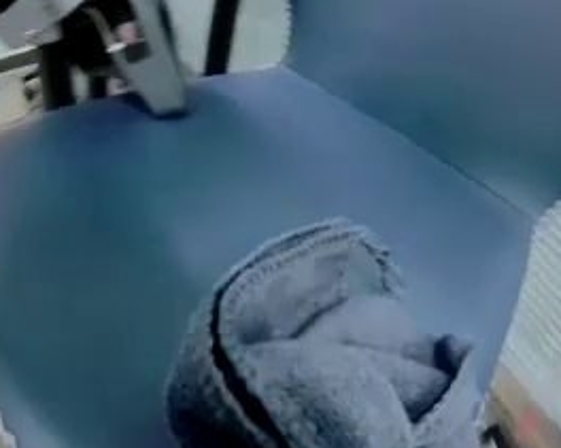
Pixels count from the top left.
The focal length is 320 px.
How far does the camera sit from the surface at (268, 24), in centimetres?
108.9 cm
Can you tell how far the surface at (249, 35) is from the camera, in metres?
1.182 m
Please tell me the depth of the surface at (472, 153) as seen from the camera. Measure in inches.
11.2 in
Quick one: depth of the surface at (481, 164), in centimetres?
28.2 cm
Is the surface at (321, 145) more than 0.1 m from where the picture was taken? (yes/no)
Yes
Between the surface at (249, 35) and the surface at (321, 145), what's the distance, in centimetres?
112.9 cm
